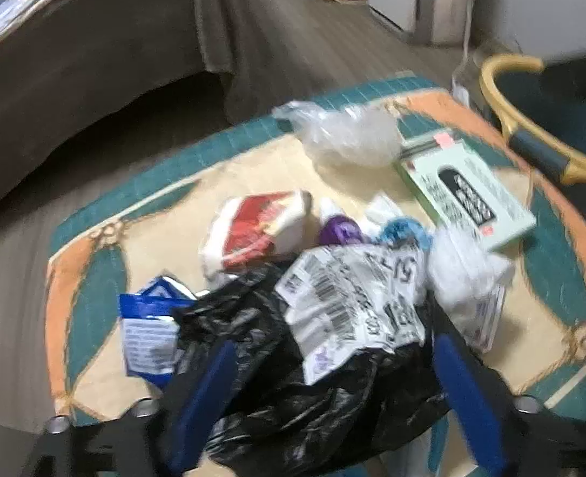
Prompt: what is distance between point 338,118 and point 503,371
a. 355 mm b. 236 mm
Response: b. 236 mm

Prompt: does the camera sit more than 370 mm from point 241,103
a. No b. Yes
Response: b. Yes

Prompt: How far away does point 358,31 sit from the point where this was shot?
a. 1028 mm b. 2160 mm
Response: a. 1028 mm

Prompt: the depth at point 338,118?
a. 130 mm b. 269 mm
Response: b. 269 mm

Prompt: For point 464,263 and point 198,6, which is farther from the camera?
a. point 198,6 b. point 464,263
Response: a. point 198,6

Prompt: Compute the depth of point 503,371 in camera coordinates.
a. 253 mm b. 177 mm c. 364 mm
Response: b. 177 mm

Prompt: Taking 100 mm as the threshold, is point 280,236 beyond it from the camera?
a. Yes b. No
Response: a. Yes

